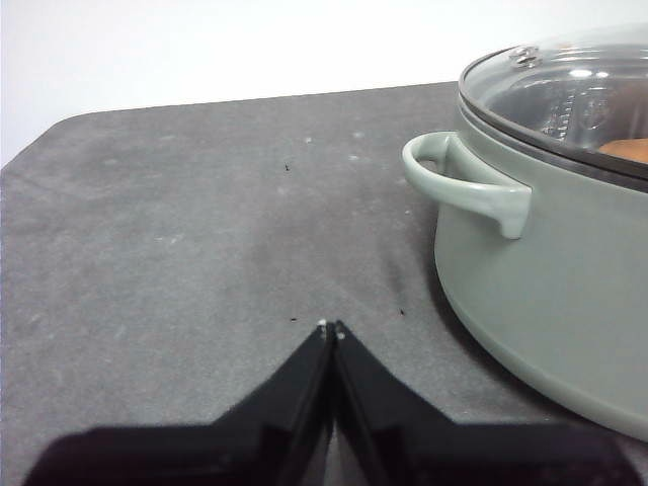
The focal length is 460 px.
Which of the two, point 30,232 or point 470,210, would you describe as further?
point 30,232

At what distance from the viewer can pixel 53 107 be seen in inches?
28.49

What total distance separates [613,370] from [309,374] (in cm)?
15.6

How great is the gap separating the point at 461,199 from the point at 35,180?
512 mm

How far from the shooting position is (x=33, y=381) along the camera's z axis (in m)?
0.280

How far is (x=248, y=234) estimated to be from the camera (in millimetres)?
402

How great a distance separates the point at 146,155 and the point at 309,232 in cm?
28.4

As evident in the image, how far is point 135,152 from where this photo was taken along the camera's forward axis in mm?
579

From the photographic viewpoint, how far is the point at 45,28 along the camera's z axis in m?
0.667

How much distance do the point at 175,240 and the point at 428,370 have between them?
0.245 m

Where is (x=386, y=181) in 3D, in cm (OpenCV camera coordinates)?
(5.6, -6.4, 47.2)

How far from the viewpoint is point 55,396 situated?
10.60 inches

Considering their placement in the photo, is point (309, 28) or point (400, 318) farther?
point (309, 28)

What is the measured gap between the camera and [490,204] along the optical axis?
191 mm

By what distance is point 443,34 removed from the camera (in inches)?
28.84

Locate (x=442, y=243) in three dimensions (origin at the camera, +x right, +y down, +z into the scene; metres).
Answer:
(0.068, 0.000, 0.281)

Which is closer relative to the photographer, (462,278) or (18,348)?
(462,278)

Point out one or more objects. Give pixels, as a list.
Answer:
- orange potato (626, 149)
